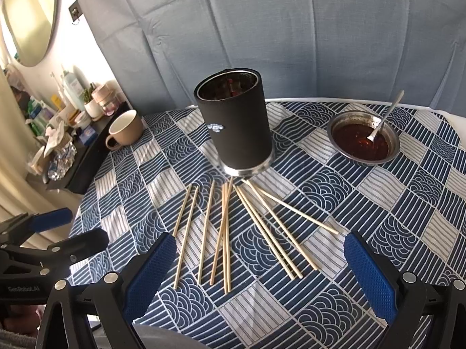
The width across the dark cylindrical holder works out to 10 cm.
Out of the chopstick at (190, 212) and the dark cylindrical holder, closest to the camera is the dark cylindrical holder.
